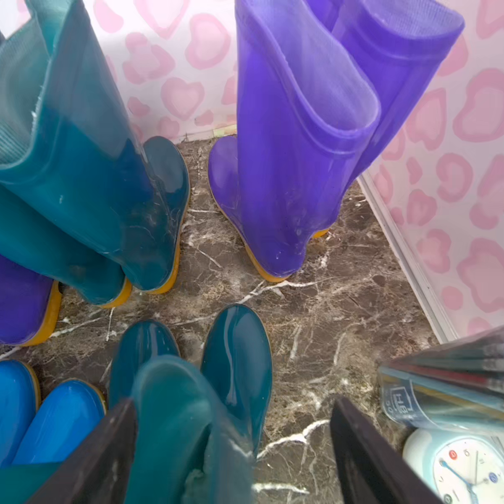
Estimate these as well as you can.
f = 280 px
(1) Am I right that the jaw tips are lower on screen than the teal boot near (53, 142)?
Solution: Yes
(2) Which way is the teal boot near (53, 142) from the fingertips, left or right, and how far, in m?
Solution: Left by 0.10 meters
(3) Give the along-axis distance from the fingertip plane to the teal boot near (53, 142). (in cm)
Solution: 10 centimeters
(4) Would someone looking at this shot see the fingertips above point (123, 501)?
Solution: Yes
